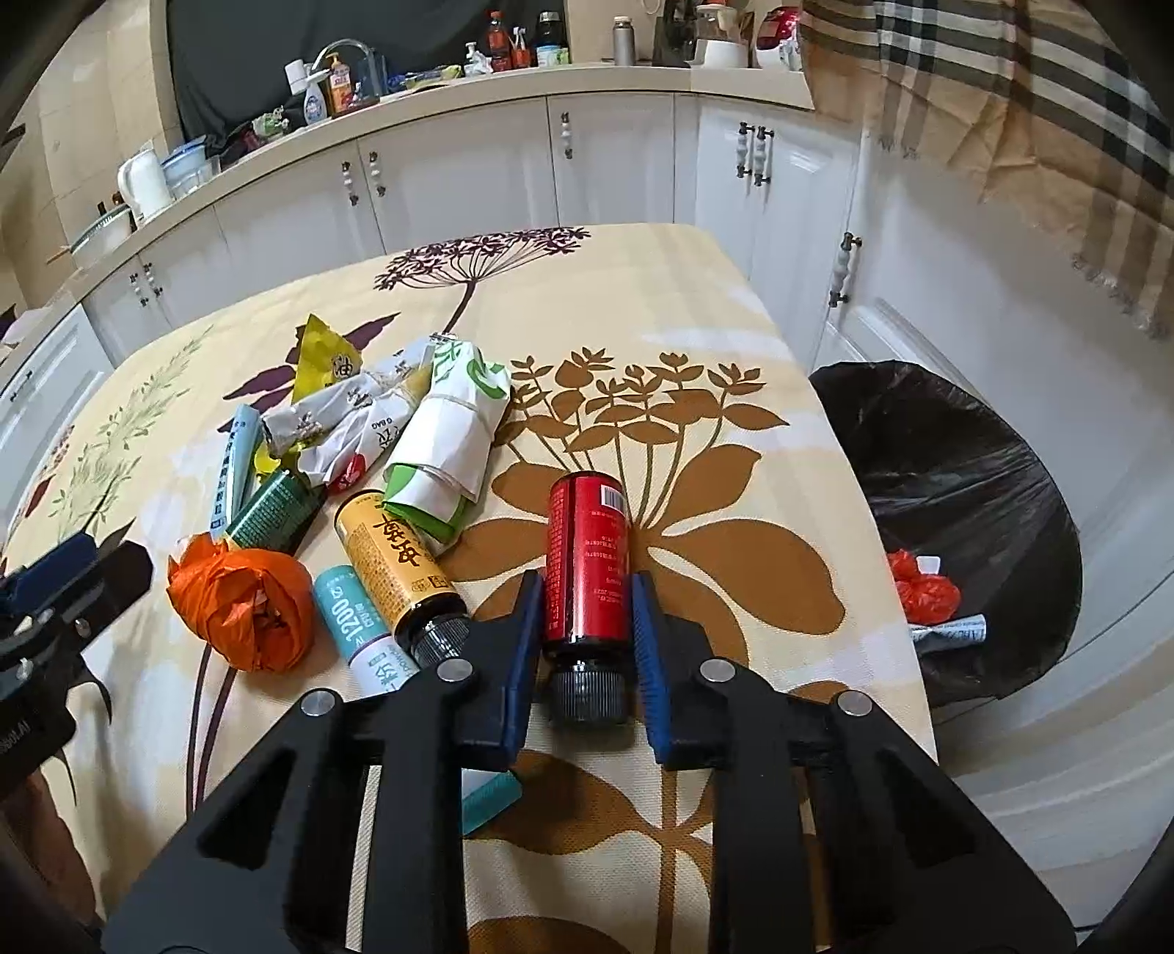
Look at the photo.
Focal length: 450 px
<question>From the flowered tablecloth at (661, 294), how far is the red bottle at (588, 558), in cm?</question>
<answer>18.2 cm</answer>
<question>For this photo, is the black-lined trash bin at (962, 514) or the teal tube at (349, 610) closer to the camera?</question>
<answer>The teal tube</answer>
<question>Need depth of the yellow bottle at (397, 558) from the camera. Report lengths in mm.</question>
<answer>117 mm</answer>
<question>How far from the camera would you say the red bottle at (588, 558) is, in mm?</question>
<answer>114 mm</answer>
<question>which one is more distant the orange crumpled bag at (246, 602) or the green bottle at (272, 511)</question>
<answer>The green bottle</answer>
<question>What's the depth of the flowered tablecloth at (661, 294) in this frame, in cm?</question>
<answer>24.2 cm</answer>
